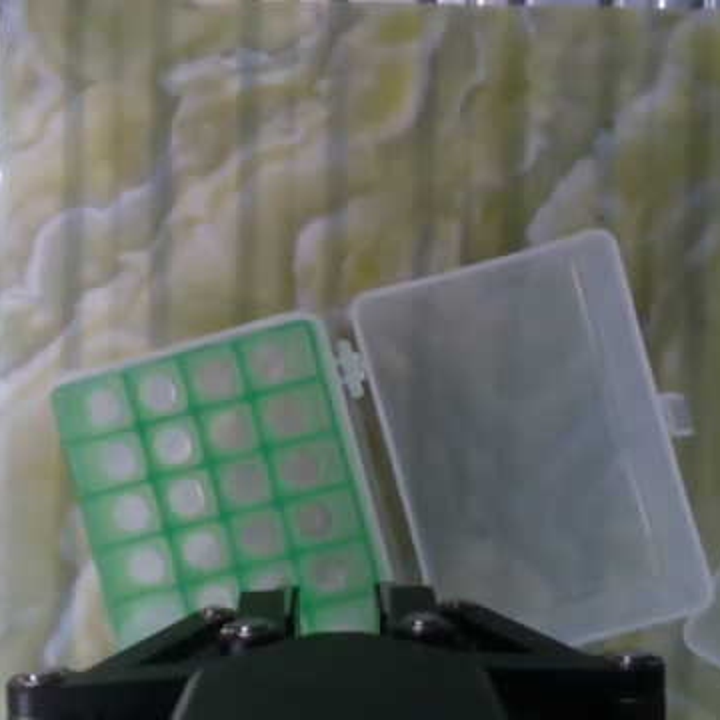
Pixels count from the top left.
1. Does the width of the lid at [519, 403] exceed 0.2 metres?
nope
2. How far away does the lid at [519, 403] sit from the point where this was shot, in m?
about 0.406 metres
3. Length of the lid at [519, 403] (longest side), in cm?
about 17.5 centimetres
